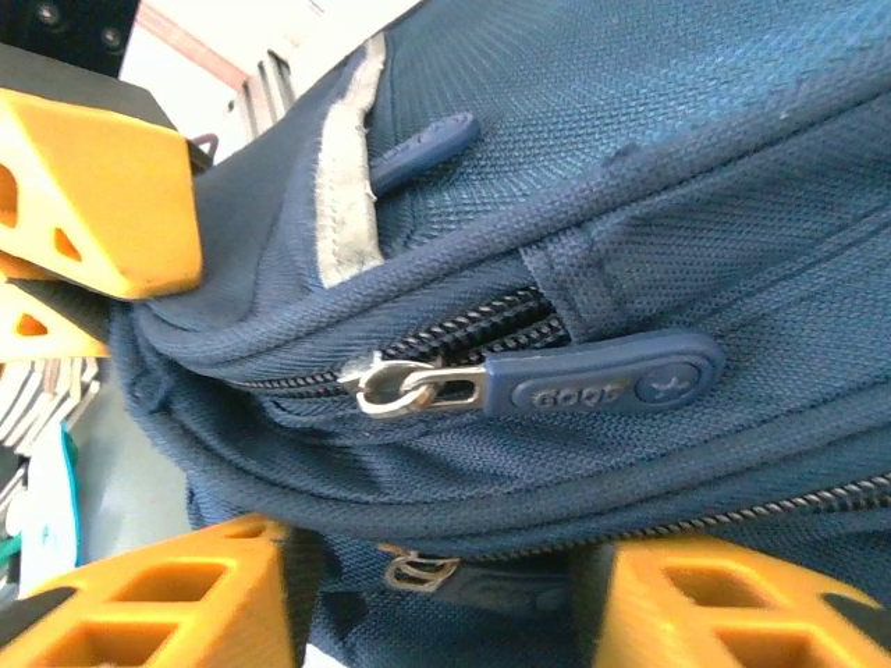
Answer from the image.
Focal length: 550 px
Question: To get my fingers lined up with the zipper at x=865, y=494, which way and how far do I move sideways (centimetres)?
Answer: Right: 6 centimetres.

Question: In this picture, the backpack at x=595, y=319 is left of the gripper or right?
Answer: Right.

